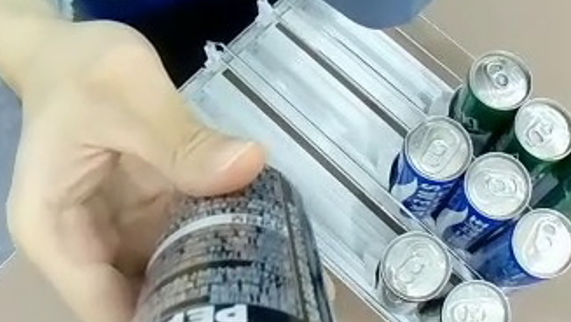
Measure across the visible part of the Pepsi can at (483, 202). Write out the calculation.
Real size ≈ 4.4 cm
Edge pixels: (462, 181), (504, 223)
Apparent size = √((504 - 462)² + (223 - 181)²) = 59 px
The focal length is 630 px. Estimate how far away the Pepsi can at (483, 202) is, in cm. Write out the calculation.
Distance from the camera = focal length · real size / apparent size = 630 · 4.4 / 59 = 47.0 cm
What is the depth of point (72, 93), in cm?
20.3
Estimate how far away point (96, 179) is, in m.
0.21
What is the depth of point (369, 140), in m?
0.61
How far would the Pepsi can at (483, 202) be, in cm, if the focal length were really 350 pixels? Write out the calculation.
Distance from the camera = focal length · real size / apparent size = 350 · 4.4 / 59 = 26.1 cm
